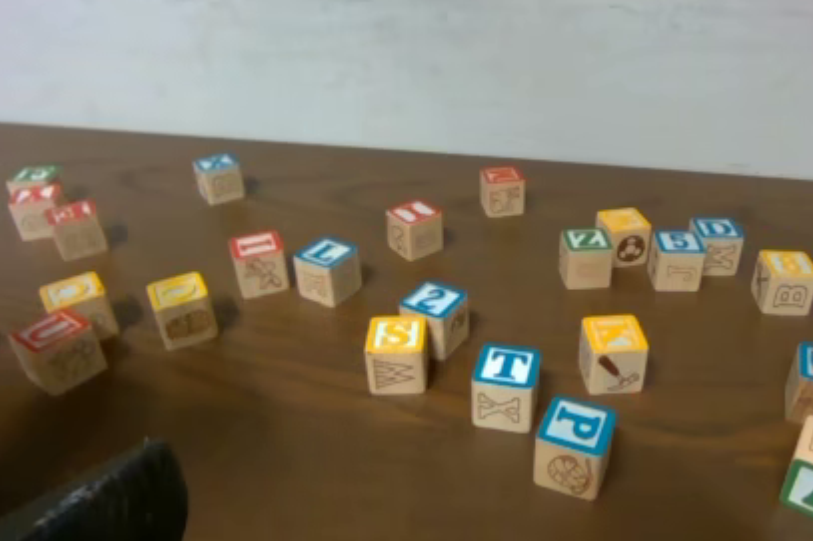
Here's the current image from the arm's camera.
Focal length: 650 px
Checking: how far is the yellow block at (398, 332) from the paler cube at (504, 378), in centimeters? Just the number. 6.8
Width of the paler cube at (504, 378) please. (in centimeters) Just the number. 3.2
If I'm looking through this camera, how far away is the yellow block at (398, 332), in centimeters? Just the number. 34.6
